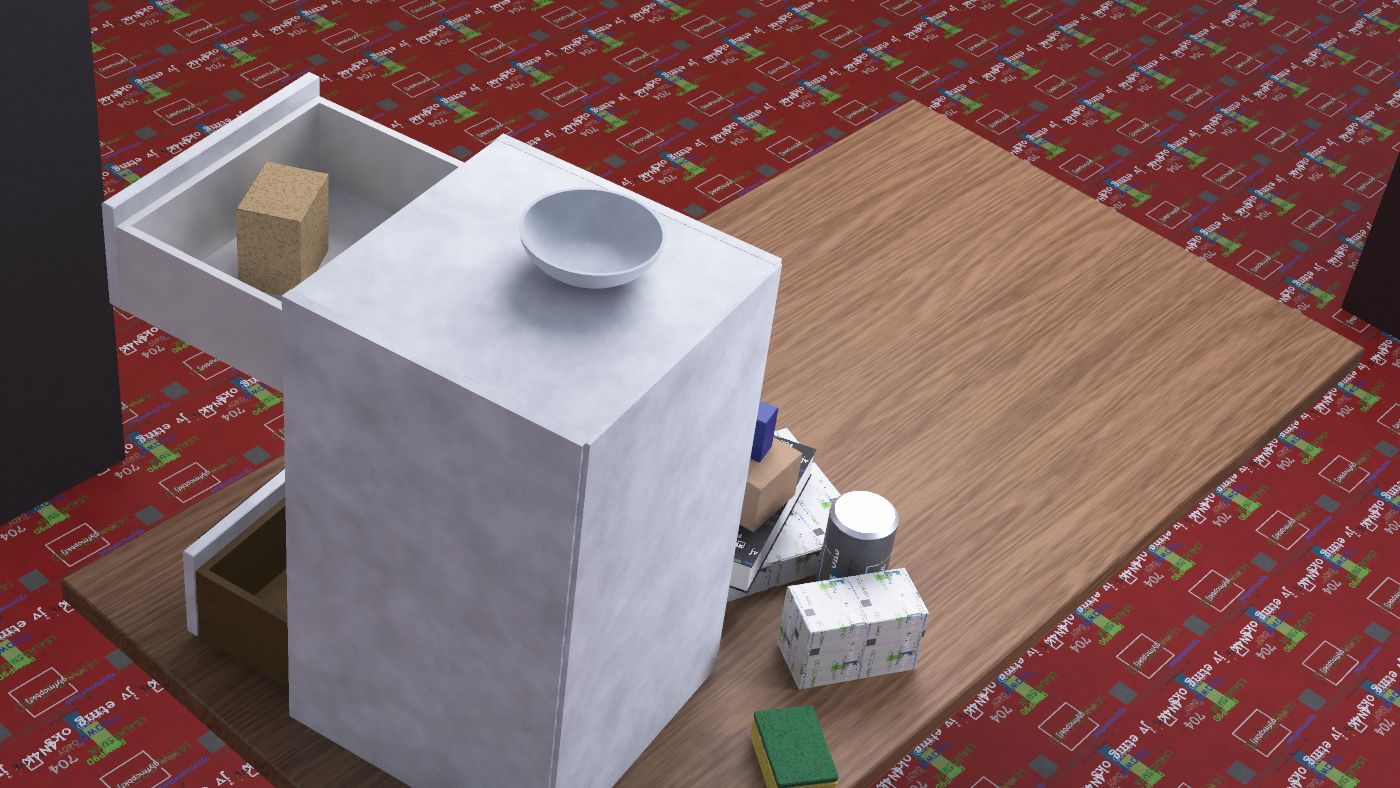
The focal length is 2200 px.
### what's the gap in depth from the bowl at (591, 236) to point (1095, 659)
163 cm

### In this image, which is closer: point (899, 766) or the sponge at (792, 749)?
the sponge at (792, 749)

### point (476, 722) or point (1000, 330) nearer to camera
point (476, 722)

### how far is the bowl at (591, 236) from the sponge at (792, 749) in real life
52 cm

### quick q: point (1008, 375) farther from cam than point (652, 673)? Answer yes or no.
yes

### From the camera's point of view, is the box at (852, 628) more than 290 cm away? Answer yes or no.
no

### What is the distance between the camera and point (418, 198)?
179 cm

